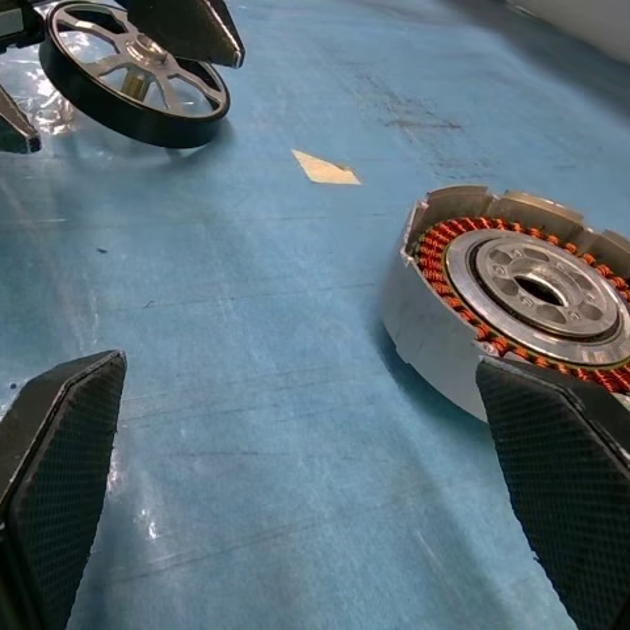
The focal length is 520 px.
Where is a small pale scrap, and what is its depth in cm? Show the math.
Position in the image: (324, 168)
Edges: (298, 163), (355, 184)
Span in the image = sqrt((355 - 298)**2 + (184 - 163)**2) = 61 px
Actual span ~ 3.1 cm
Depth = focal length * actual span / span in the image = 520 * 3.1 / 61 = 26.4 cm
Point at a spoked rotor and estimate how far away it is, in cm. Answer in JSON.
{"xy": [134, 88], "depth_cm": 23.0}
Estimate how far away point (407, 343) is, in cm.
16.4
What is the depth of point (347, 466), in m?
0.154
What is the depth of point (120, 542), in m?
0.128
